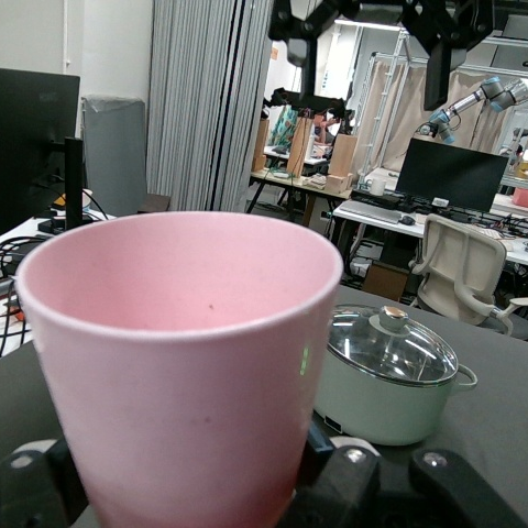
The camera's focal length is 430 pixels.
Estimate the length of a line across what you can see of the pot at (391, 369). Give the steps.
True size ≈ 21.0 cm
Opposite edges: (385, 445), (411, 320)
Size in the image = √((411 − 385)² + (445 − 320)²) = 128 px
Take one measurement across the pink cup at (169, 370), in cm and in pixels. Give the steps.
True size ≈ 5.7 cm
Opposite edges: (43, 370), (319, 370)
Size in the image = 319 − 43 = 276 px
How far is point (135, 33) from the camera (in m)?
2.322
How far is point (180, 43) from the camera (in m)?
2.350
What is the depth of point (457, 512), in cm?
9.0
